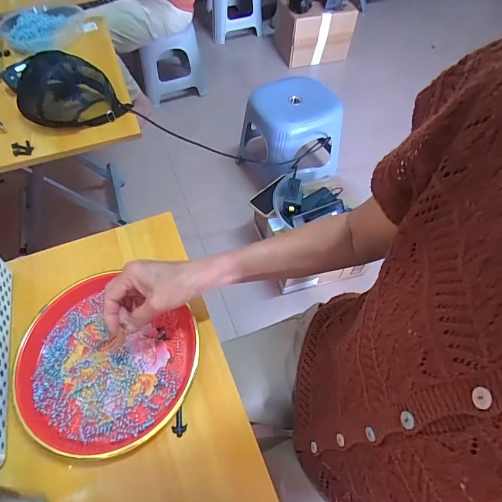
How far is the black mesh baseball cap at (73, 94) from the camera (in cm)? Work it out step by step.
Edge pixels: (17, 105), (131, 106)
Real size ≈ 22.9 cm
Size in the image = √((131 − 17)² + (106 − 105)²) = 114 px
Focal length ≈ 330 px
Depth = focal length × real size / size in the image = 330 × 22.9 / 114 = 66.3 cm
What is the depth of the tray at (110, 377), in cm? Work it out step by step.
Edge pixels: (108, 272), (107, 458)
Real size ≈ 23.1 cm
Size in the image = √((108 − 107)² + (458 − 272)²) = 186 px
Depth = focal length × real size / size in the image = 330 × 23.1 / 186 = 41.0 cm
